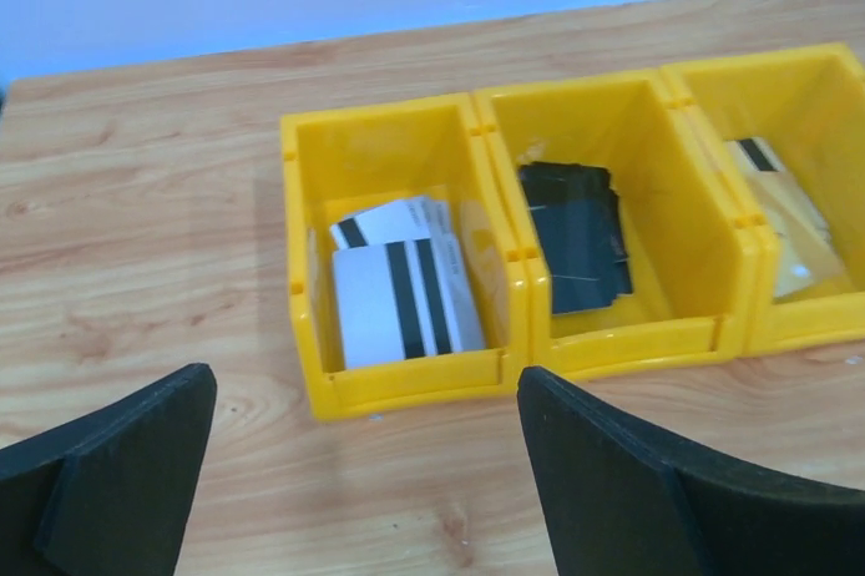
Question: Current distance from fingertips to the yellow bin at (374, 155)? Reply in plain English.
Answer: The gap from the gripper tips to the yellow bin at (374, 155) is around 24.2 cm.

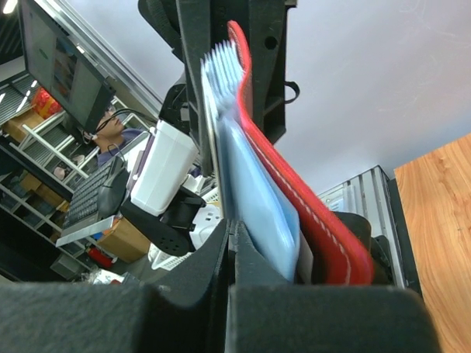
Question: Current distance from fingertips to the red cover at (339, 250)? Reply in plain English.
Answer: The gap from the gripper tips to the red cover at (339, 250) is around 5.5 cm.

